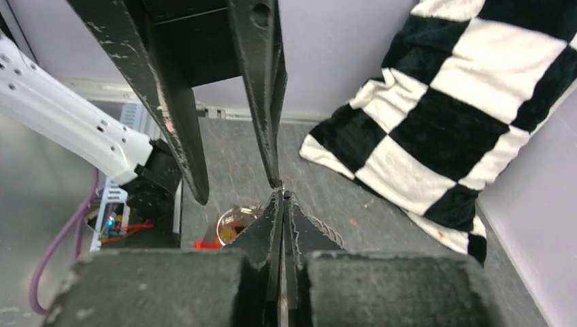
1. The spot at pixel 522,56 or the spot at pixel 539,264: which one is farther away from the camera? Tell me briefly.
Probably the spot at pixel 539,264.
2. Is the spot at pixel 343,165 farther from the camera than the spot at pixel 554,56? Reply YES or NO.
YES.
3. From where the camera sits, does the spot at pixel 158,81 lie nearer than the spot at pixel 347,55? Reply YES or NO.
YES.
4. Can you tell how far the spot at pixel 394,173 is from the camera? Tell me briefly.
60.2 cm or so.
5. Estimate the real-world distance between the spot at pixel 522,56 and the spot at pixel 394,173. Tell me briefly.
Best guess: 28.4 cm.
